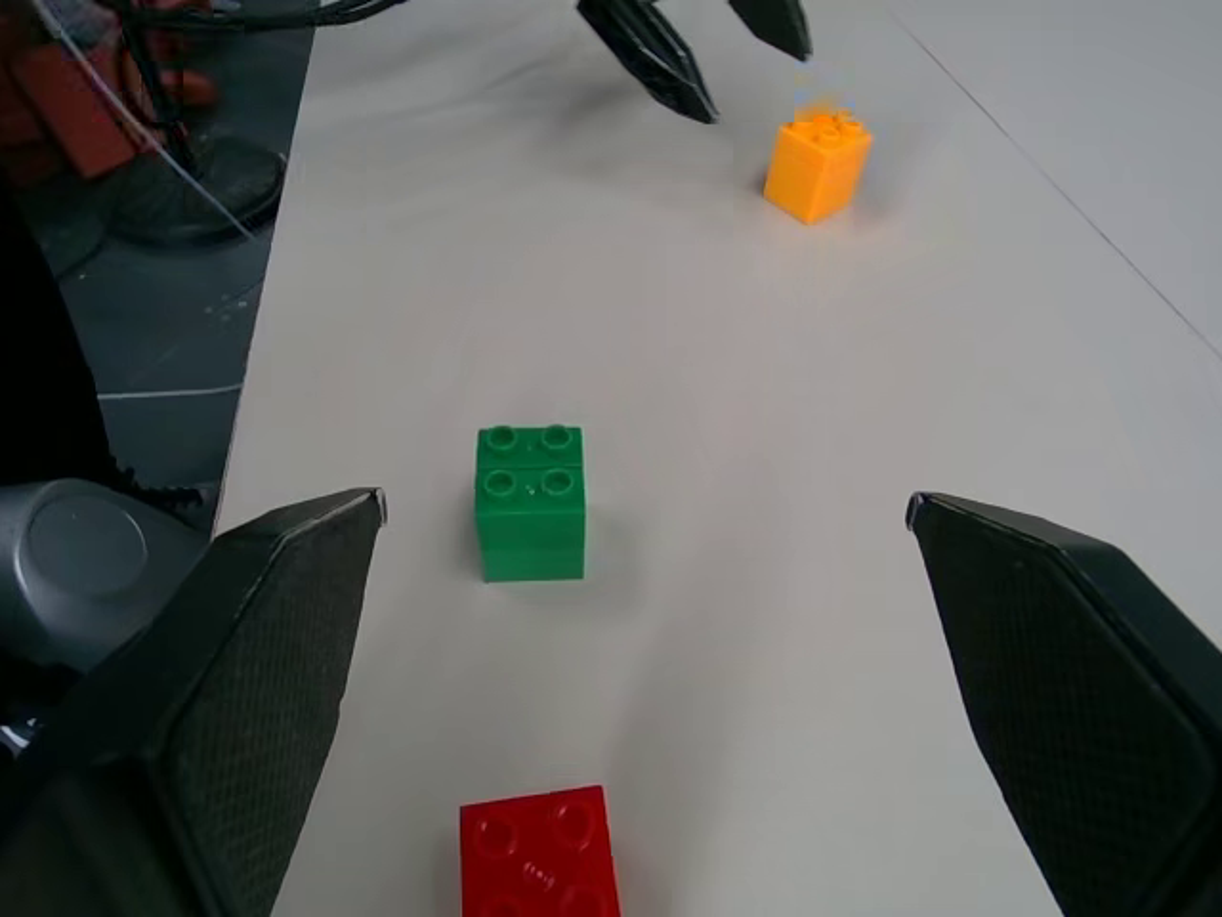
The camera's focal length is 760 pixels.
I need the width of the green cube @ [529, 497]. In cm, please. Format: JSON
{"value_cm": 2.9}
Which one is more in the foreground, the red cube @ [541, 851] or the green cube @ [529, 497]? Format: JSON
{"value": "red cube"}
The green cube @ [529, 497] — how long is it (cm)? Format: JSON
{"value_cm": 4.4}
